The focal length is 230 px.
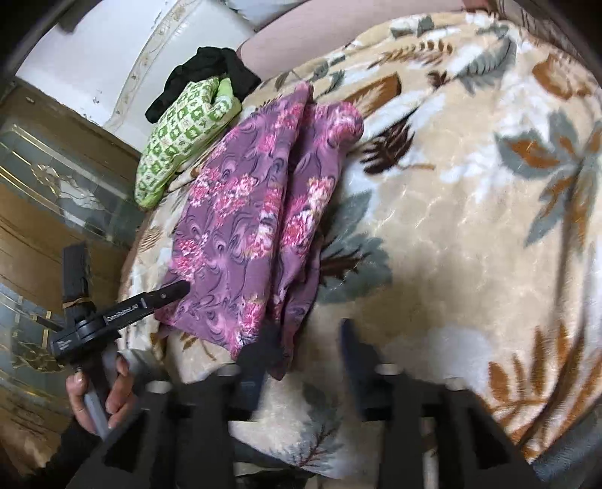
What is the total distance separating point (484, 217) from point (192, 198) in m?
0.312

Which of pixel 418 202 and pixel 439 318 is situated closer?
pixel 439 318

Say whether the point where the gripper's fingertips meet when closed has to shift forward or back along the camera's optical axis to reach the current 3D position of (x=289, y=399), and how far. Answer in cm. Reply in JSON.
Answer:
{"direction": "forward", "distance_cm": 2.1}

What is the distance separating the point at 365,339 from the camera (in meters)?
0.135

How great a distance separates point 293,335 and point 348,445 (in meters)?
0.087

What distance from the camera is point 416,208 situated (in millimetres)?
147

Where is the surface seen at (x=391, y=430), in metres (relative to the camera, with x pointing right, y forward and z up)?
(0.025, 0.049, -0.045)

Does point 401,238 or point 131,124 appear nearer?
point 401,238

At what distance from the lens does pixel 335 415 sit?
0.128 meters

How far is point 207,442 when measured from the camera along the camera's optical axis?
4.7cm

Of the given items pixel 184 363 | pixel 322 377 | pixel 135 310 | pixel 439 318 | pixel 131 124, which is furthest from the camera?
pixel 131 124

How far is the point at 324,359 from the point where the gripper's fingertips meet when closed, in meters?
0.033

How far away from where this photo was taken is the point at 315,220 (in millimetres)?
145

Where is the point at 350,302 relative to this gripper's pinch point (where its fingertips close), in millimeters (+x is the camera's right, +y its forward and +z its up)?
(31, 23, 13)

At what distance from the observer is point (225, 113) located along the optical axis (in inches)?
19.18

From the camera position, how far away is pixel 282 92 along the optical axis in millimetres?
466

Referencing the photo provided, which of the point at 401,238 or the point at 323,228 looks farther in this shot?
the point at 323,228

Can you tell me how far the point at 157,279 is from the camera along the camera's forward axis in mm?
383

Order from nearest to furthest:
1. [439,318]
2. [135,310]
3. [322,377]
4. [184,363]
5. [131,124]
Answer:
1. [439,318]
2. [322,377]
3. [135,310]
4. [184,363]
5. [131,124]

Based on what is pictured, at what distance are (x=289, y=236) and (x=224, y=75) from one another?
2.480ft

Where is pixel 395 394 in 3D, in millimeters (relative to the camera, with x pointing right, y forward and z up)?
(30, 63, -42)

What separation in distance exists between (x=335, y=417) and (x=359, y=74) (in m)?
0.454

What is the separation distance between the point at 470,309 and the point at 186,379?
11.76 inches

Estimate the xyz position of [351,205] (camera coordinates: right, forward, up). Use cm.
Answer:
(4.2, 18.8, 5.2)

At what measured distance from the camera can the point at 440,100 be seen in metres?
0.155

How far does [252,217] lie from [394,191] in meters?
0.115

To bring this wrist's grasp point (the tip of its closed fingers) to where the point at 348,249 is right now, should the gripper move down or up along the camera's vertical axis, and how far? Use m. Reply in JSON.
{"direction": "up", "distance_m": 0.050}
